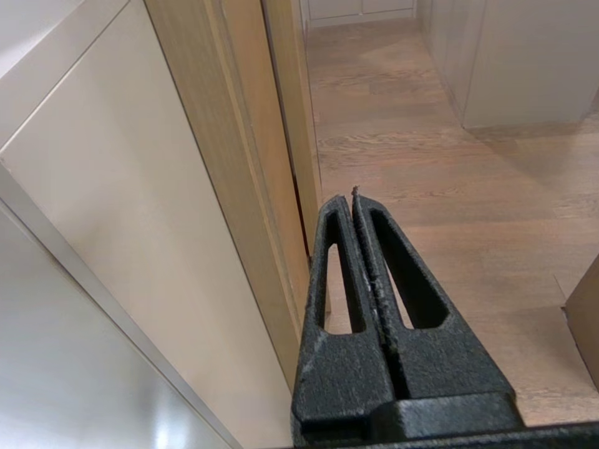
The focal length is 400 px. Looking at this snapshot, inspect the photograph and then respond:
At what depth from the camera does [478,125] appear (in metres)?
1.32

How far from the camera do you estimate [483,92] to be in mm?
1234

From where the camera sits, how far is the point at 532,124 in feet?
4.30

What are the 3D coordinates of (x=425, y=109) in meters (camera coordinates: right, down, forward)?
(0.449, -0.409, 1.422)

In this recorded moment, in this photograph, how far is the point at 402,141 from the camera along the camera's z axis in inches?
51.79

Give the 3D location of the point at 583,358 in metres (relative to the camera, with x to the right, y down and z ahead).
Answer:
(0.574, 0.272, 0.797)

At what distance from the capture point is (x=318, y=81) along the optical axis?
1.65m

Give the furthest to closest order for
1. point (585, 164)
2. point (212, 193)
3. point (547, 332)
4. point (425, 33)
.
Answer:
point (425, 33)
point (585, 164)
point (547, 332)
point (212, 193)

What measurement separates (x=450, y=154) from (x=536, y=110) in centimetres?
32.9

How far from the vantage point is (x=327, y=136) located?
138.1 centimetres

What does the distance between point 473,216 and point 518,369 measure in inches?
16.45

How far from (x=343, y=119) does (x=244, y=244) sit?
116.3 centimetres

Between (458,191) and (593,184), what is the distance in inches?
14.74

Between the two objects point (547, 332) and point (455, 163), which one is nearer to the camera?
point (547, 332)

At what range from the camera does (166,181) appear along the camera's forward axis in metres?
0.25

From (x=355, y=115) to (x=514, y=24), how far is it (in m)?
0.55

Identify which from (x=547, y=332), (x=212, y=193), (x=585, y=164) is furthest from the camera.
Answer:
(x=585, y=164)

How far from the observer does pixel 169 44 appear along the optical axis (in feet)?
0.75

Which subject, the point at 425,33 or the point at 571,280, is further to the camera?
the point at 425,33

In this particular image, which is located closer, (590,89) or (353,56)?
(590,89)

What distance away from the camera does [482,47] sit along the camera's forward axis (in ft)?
3.68

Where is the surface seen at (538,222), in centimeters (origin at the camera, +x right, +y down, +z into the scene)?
(62.4, -0.5, 103.6)

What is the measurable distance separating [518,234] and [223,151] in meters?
0.95
